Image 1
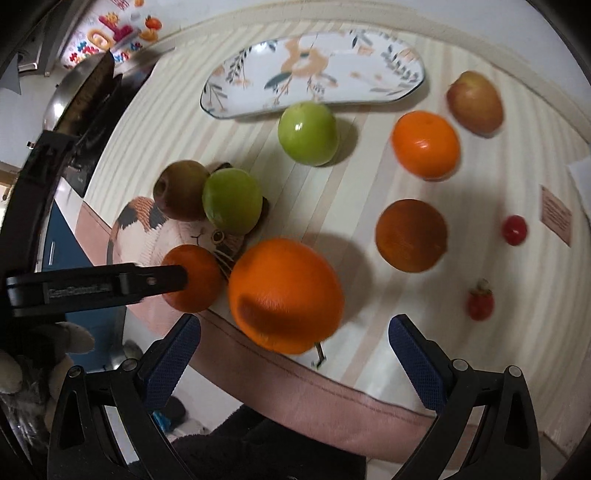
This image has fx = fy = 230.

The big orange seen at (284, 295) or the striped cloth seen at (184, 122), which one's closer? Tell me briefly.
The big orange is nearer.
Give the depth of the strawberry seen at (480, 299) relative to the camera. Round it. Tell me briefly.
Somewhere near 13 cm.
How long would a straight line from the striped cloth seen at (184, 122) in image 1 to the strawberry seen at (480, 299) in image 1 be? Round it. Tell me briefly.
~41 cm
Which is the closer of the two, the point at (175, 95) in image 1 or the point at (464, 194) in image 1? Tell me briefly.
The point at (464, 194) in image 1.
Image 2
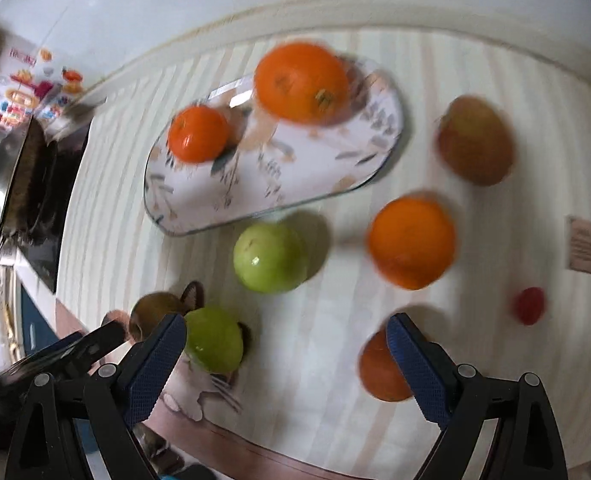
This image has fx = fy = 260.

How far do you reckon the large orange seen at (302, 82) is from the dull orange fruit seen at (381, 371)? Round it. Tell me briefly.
My estimate is 20 cm.
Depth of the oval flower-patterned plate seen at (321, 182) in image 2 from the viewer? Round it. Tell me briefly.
Approximately 21 cm.
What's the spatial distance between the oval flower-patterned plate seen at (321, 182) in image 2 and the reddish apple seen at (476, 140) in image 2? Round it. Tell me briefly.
About 12 cm, straight-line.
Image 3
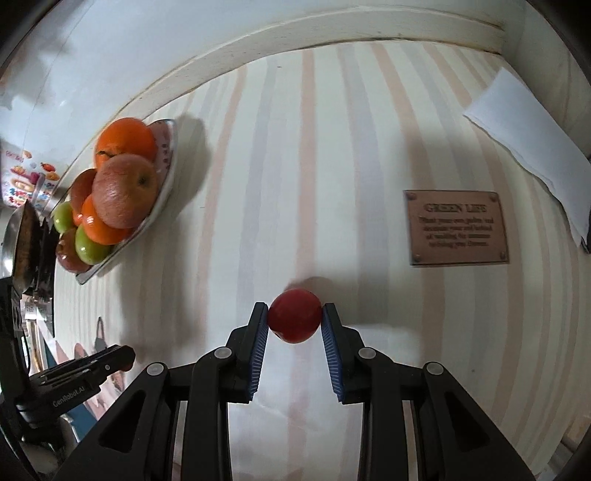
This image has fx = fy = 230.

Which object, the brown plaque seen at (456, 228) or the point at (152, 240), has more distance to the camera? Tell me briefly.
My answer is the point at (152, 240).
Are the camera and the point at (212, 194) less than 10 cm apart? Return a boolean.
false
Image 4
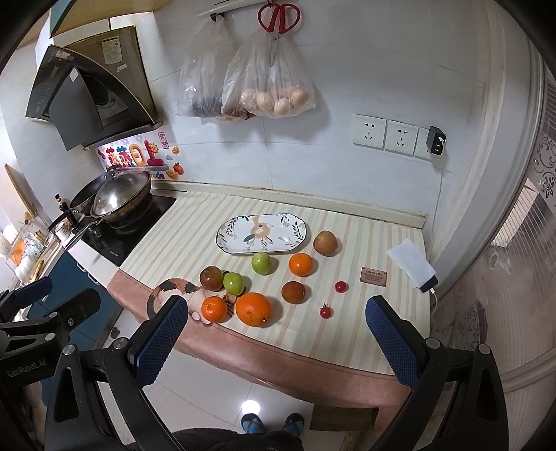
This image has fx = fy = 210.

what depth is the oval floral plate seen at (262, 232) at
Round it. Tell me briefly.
Around 67 cm.
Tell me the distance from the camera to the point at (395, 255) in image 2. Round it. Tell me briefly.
About 16 cm from the camera.
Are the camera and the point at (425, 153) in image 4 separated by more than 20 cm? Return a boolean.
true
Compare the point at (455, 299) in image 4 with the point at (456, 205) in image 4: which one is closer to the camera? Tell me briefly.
The point at (456, 205) in image 4, I think.
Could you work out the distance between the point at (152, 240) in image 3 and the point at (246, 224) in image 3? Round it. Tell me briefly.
About 11 cm, straight-line.
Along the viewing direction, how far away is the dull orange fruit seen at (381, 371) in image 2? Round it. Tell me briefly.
It's roughly 14 cm from the lens.
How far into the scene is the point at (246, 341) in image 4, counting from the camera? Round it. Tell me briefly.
44 cm, roughly.
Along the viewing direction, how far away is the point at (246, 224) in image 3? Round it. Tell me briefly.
Its depth is about 16 cm.
